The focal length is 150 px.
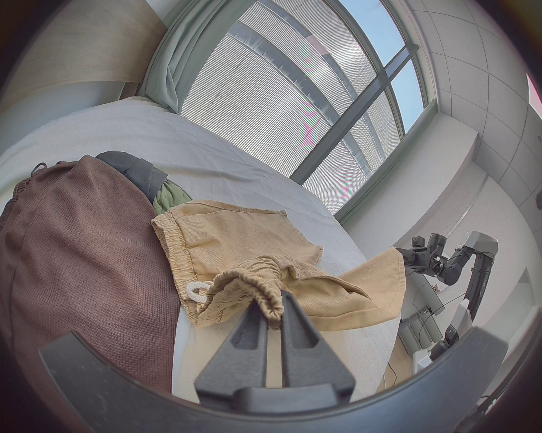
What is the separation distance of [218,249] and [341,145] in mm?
1668

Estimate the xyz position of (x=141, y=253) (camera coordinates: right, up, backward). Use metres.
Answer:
(-0.153, -0.044, -0.135)

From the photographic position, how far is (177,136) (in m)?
0.493

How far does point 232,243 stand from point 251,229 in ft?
0.257

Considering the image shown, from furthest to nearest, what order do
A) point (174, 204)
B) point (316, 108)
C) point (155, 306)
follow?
point (316, 108), point (174, 204), point (155, 306)

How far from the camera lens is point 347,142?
1388mm

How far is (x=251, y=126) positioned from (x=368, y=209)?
185.6cm

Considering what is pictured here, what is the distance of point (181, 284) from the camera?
0.511ft

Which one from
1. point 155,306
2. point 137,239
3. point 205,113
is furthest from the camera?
point 205,113

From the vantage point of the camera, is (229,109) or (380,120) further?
(380,120)

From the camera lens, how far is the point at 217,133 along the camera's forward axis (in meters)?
1.019

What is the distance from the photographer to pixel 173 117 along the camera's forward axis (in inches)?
25.58

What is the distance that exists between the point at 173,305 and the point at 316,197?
5.506 ft

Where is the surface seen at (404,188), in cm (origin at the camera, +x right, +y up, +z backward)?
(181.7, 38.8, -154.0)

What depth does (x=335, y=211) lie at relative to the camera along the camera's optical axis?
208.1 centimetres

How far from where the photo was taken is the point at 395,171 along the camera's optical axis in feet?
5.369

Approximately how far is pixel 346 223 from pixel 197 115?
221.8 cm

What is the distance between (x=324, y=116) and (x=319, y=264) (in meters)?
1.425

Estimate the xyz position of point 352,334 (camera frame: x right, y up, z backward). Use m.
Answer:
(0.228, -0.327, -0.303)

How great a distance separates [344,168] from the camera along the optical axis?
1.616m

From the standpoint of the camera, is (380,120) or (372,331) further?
(380,120)

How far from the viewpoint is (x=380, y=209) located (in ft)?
5.714

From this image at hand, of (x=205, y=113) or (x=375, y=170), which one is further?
(x=375, y=170)
